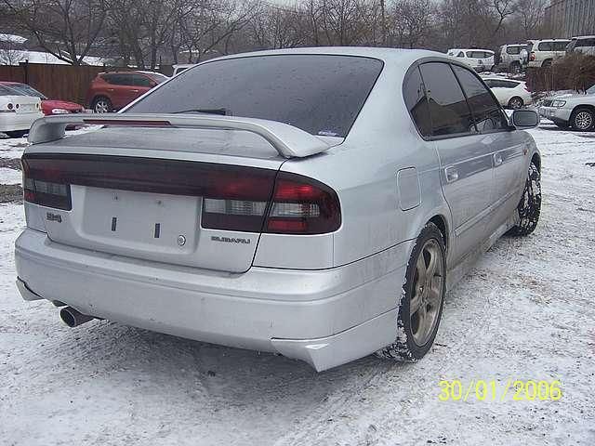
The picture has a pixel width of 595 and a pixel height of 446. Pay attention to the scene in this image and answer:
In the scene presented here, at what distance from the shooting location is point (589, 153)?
12.3 m

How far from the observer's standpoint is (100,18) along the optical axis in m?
34.5

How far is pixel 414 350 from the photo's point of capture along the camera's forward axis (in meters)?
3.03

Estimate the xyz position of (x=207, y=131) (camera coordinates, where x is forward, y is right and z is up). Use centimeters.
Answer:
(278, -39, 40)

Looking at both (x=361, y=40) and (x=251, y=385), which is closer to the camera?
(x=251, y=385)

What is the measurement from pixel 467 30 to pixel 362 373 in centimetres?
5765

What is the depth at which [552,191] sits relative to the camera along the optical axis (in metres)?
8.06

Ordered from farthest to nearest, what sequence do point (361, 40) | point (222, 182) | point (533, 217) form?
point (361, 40)
point (533, 217)
point (222, 182)

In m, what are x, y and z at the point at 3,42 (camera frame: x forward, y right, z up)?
(31.33, -14.47, 8.89)

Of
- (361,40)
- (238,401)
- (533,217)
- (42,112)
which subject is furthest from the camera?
(361,40)

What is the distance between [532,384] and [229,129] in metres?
1.82

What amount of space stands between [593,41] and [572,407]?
31.9 meters

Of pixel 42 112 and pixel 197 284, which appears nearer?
pixel 197 284

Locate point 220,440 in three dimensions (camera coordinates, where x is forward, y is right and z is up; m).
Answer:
(2.49, -0.30, -0.85)

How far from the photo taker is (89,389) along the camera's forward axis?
288 centimetres

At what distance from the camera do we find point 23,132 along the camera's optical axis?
48.1ft

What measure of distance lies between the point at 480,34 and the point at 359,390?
58944 mm

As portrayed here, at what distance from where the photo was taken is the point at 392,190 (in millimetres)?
2729

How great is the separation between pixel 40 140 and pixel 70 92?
86.3 ft

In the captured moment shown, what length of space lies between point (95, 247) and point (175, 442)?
87 cm

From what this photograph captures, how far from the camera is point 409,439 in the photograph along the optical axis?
2506 millimetres

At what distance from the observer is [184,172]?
242 centimetres
